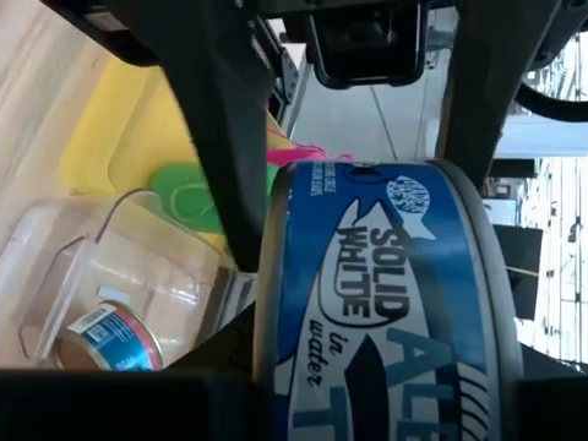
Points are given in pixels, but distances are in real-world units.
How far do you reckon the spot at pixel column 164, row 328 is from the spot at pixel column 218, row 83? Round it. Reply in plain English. Around 40 centimeters.
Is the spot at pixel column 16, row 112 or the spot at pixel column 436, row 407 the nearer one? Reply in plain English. The spot at pixel column 436, row 407 is nearer the lens.
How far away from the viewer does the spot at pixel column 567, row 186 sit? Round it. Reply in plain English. It's 386 centimeters away.
